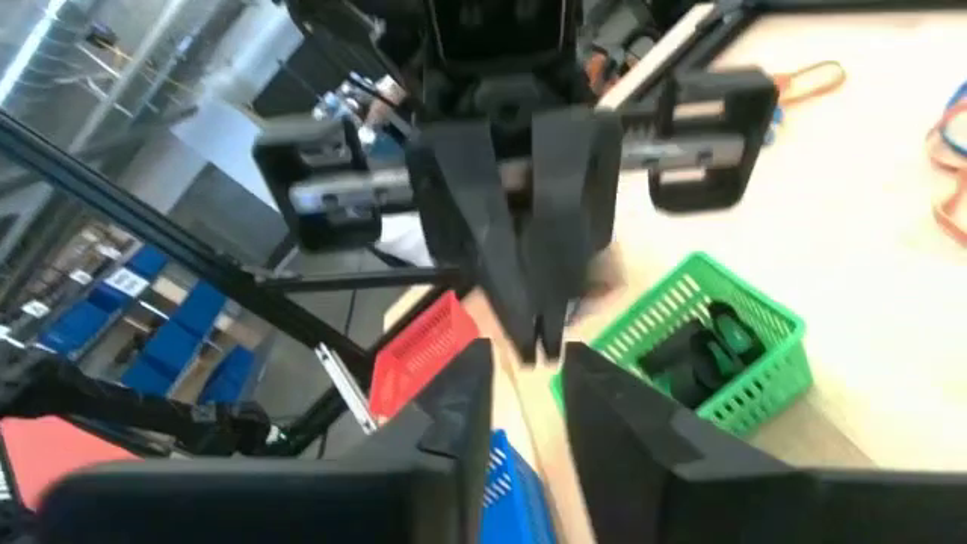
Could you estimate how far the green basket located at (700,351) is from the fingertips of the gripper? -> Roughly 0.263 metres.
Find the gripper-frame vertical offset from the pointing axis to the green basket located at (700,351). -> 0.109 metres down.
